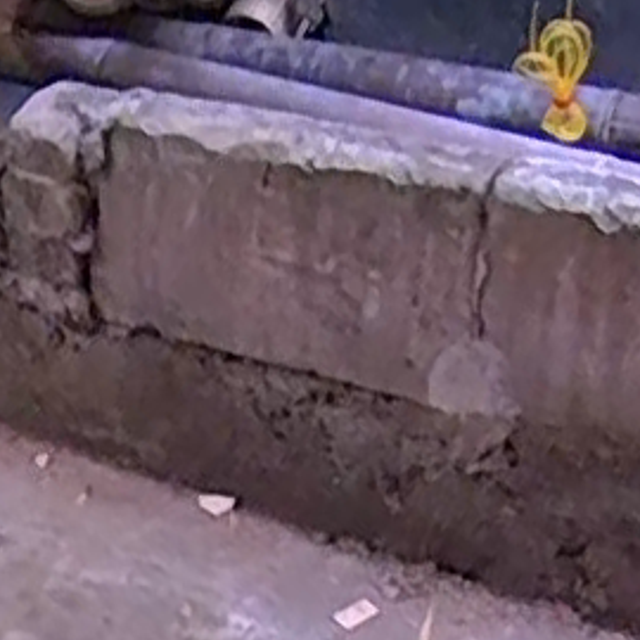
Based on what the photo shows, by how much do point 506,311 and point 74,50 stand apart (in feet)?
1.54

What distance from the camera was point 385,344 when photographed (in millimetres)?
1054

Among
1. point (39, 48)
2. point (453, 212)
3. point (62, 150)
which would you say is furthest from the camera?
point (39, 48)

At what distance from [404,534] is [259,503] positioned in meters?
0.13

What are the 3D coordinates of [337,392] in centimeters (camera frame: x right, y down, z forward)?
(1.4, 5.8, 107.8)

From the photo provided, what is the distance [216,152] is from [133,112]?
8.1 cm

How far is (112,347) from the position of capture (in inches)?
45.87

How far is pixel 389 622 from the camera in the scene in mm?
1058

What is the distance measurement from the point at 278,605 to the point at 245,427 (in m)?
0.15

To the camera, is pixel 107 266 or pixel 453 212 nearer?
pixel 453 212

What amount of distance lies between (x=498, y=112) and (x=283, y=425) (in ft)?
1.06

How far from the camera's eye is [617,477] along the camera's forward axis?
3.339 ft

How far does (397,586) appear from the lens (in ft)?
3.58

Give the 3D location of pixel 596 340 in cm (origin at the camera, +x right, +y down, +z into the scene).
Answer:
(20.1, 1.5, 98.0)

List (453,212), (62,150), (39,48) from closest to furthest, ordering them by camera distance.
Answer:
1. (453,212)
2. (62,150)
3. (39,48)

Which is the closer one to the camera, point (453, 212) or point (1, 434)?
point (453, 212)

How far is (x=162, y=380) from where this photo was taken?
1.15 metres

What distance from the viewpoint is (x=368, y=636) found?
104.3cm

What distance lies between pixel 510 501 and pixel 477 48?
580 mm

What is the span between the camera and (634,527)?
1.02 meters

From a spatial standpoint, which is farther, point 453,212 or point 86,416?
point 86,416

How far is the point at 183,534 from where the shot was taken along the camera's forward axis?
1143 mm

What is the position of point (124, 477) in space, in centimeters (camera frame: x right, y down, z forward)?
(-17.4, 14.0, 120.1)
